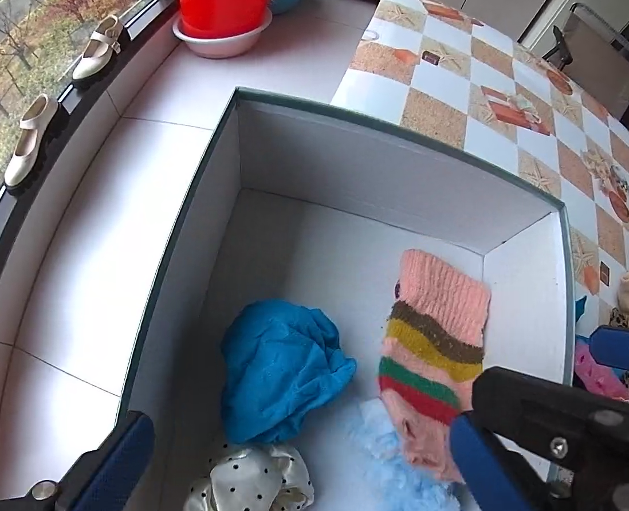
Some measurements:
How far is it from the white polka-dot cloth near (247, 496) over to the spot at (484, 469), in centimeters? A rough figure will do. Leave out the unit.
11
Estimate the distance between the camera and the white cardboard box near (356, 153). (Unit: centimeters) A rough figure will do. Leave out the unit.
19
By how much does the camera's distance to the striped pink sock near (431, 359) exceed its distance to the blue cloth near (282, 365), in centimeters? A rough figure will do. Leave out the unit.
4
